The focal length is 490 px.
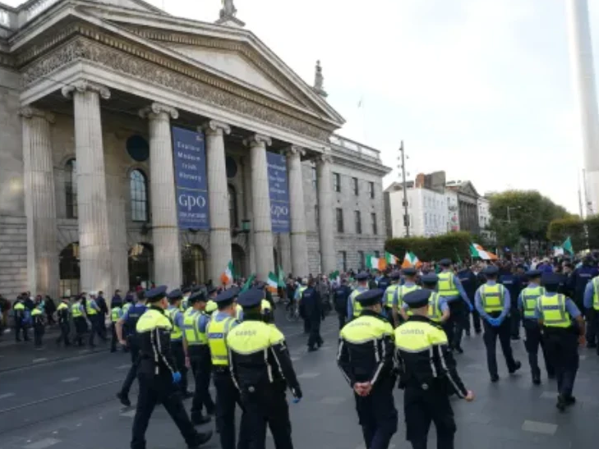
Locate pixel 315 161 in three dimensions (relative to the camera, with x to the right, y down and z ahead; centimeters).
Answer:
(118, -450, 3502)

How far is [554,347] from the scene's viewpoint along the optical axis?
661cm

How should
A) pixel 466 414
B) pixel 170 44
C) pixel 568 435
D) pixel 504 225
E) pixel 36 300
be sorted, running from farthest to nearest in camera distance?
pixel 504 225, pixel 170 44, pixel 36 300, pixel 466 414, pixel 568 435

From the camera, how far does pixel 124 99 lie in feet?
73.7

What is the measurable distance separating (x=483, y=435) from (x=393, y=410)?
201 centimetres

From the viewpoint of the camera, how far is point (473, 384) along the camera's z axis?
802 cm

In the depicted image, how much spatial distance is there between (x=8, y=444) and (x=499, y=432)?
6550mm

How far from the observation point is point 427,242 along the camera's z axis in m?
45.8

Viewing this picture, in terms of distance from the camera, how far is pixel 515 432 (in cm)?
569

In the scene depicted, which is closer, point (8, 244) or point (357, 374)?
point (357, 374)

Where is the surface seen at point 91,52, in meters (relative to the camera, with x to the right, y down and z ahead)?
(-8.26, -6.81, 19.73)

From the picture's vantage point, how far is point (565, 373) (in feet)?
21.3

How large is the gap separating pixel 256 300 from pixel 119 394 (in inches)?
180

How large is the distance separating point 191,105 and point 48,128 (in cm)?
647

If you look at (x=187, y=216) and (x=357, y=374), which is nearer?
(x=357, y=374)

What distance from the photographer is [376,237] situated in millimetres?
46306

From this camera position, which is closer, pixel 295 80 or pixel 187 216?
pixel 187 216

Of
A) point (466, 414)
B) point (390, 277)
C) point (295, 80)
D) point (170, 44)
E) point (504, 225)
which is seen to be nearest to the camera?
point (466, 414)

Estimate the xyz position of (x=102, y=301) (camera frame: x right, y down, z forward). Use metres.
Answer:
(-6.84, 2.69, 16.90)

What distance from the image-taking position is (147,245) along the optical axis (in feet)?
87.1

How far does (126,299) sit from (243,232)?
1630cm

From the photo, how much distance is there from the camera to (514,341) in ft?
39.2

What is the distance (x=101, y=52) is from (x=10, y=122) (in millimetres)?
5166
